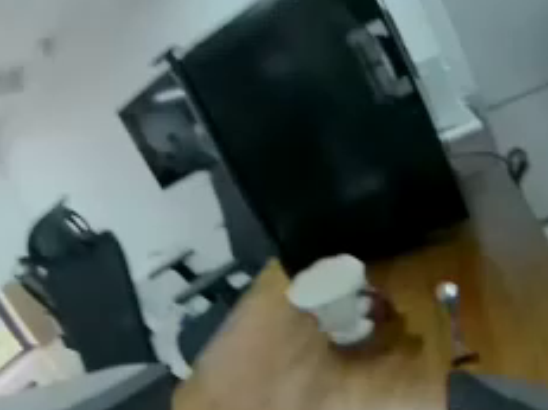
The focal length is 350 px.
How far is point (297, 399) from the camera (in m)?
0.409
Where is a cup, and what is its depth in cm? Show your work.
Pixel: (311, 287)
Opposite edges: (308, 265), (372, 329)
Span in pixels = √((372 - 308)² + (329 - 265)²) = 91 px
Real span ≈ 13.1 cm
Depth = focal length · real span / span in pixels = 350 · 13.1 / 91 = 50.4 cm
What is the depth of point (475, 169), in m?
0.806
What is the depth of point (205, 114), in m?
0.626
